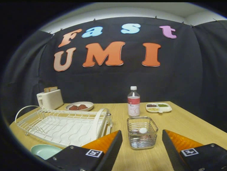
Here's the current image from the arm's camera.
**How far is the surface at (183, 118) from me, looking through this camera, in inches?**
14.5 in from the camera.

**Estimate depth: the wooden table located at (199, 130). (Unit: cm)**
22.8 cm, roughly.

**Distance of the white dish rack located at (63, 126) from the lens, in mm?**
360 mm, roughly.

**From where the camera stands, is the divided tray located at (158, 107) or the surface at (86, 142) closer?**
The surface at (86, 142) is nearer the lens.

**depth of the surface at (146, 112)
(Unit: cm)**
Somewhere near 51.3 cm.

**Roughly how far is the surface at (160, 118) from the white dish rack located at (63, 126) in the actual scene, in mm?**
Straight line: 468 mm.

